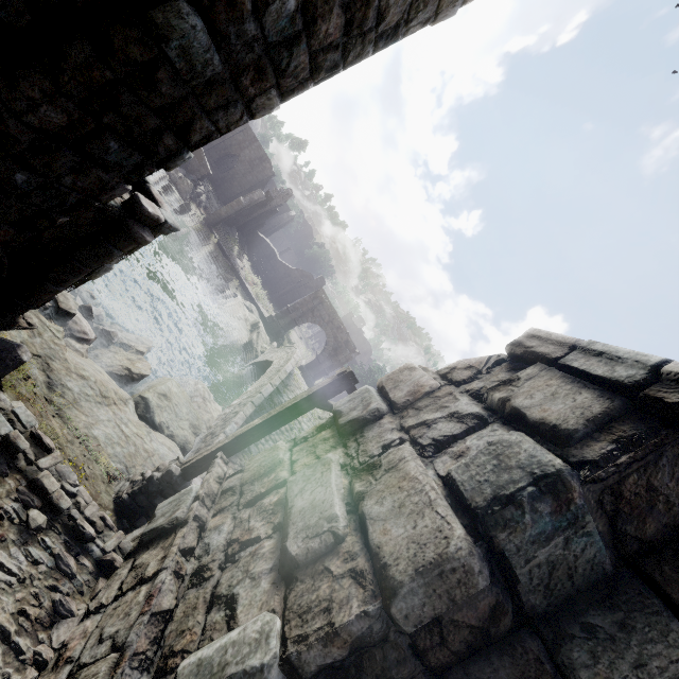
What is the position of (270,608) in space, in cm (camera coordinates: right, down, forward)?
(-43, 167, 211)

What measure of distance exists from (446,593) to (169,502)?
3.63 meters

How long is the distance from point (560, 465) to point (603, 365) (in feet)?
2.92

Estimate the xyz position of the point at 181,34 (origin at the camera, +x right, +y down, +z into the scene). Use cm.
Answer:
(-105, -203, 226)

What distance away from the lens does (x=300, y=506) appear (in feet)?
9.06

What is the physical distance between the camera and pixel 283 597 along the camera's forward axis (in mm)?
2129

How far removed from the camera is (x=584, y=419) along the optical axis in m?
2.08

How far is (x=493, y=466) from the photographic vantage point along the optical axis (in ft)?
6.88

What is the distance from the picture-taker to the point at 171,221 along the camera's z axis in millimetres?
5461

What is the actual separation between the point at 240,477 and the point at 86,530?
1544 millimetres

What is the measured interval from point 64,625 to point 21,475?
4.55ft

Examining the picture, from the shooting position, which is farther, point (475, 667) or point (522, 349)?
point (522, 349)

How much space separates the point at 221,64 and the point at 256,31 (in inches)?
14.0

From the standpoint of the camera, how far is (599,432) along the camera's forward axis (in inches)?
79.2

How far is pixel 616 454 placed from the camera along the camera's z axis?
1.83 meters

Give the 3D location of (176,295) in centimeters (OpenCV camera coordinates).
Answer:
(-1001, -271, 2088)

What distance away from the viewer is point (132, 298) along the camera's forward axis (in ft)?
49.8

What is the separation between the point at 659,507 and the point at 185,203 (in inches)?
1232

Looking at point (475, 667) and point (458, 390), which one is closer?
point (475, 667)

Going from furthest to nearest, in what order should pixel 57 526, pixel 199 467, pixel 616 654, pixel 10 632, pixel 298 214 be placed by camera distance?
pixel 298 214, pixel 199 467, pixel 57 526, pixel 10 632, pixel 616 654

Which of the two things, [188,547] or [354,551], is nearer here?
[354,551]

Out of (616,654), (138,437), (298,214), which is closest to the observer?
(616,654)

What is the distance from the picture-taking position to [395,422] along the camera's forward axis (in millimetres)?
3287
